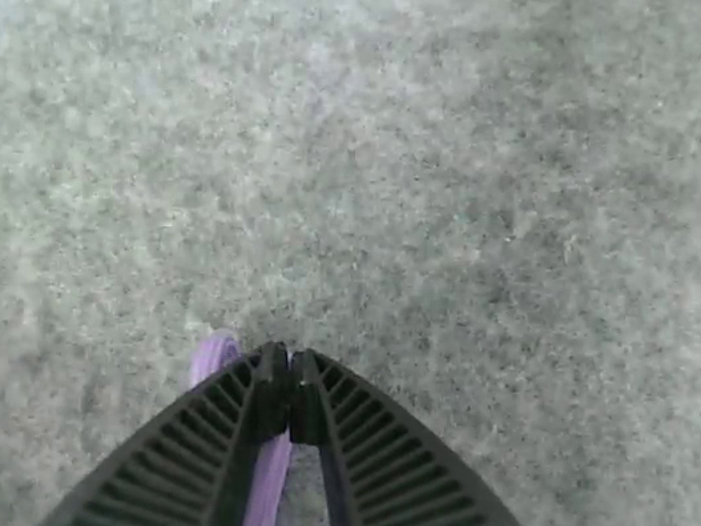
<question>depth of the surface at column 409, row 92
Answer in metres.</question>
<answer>About 0.154 metres</answer>
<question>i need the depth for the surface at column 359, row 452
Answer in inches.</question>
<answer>About 3.8 inches</answer>
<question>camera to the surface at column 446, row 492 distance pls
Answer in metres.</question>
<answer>About 0.088 metres</answer>
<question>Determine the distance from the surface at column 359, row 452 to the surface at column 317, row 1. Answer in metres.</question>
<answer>About 0.117 metres</answer>
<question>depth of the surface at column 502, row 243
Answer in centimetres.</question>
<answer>About 14.8 centimetres</answer>
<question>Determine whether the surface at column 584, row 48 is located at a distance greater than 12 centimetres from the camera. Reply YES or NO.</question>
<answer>YES</answer>
